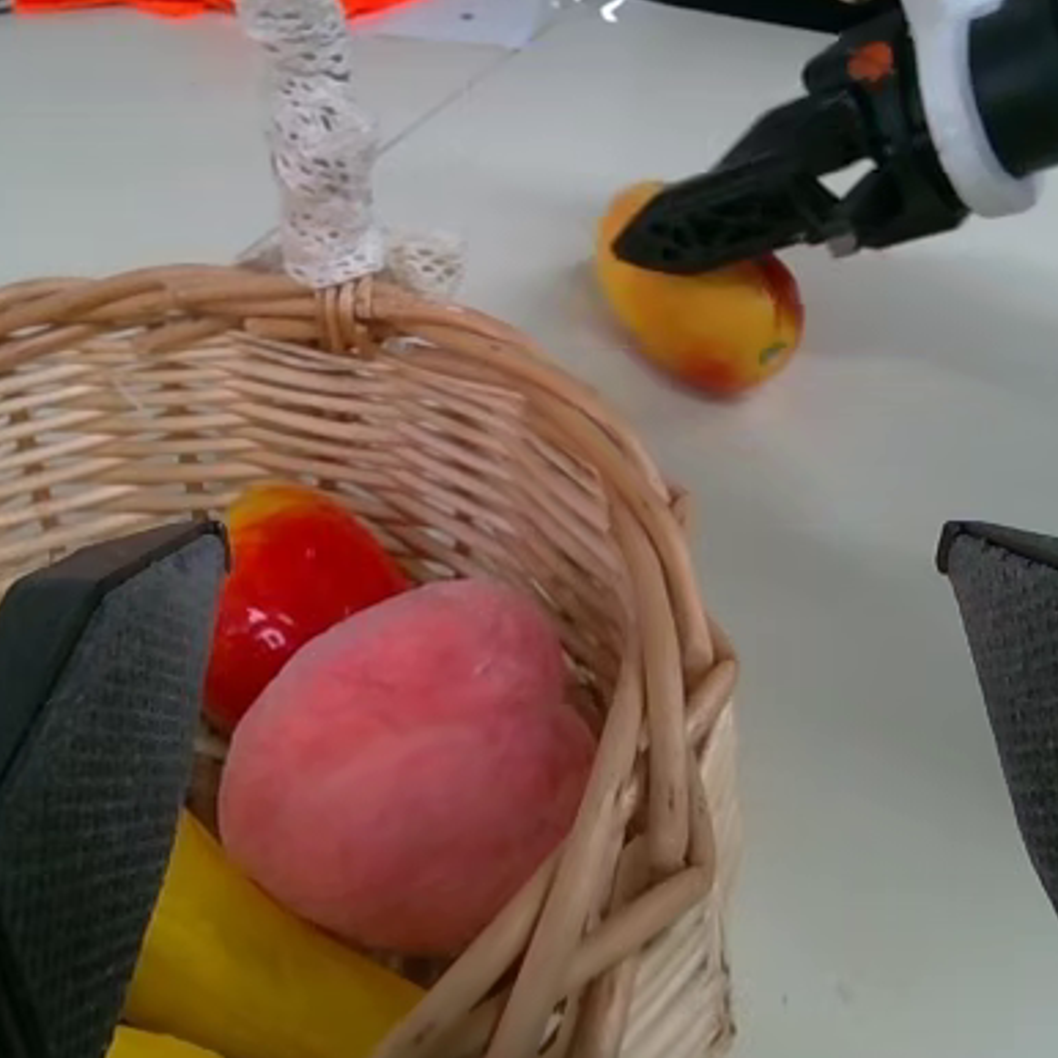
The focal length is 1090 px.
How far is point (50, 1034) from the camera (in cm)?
6.6
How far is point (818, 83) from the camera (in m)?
0.307
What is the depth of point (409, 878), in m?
0.173
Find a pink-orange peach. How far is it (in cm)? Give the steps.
Pixel: (404, 760)
Endpoints: (293, 909), (542, 610)
Span in pixels = √((542 - 293)² + (909 - 610)²) = 389 px
Physical span ≈ 6.6 cm
Distance = focal length · physical span / span in pixels = 1090 · 6.6 / 389 = 18.5 cm
